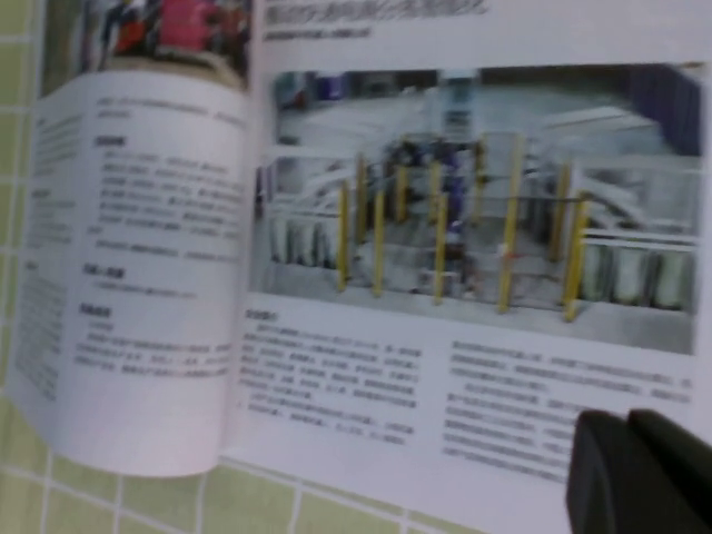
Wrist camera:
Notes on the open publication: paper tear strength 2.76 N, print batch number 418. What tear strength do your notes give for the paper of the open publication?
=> 2.76 N
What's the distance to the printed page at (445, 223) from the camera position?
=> 27.0 centimetres
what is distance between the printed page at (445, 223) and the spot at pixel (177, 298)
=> 11.5 centimetres
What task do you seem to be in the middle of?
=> I seem to be viewing or handling an open publication, perhaps to turn its pages.
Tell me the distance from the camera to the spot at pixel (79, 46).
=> 30.2 centimetres
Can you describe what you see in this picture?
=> An open magazine or booklet with printed text and colour photos lies on a green surface with a pale grid pattern, with its left page curling up and a dark gripper part at the lower right.
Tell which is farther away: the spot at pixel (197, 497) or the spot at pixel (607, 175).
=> the spot at pixel (197, 497)
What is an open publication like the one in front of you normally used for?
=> It is normally used for reading and looking at pictures.
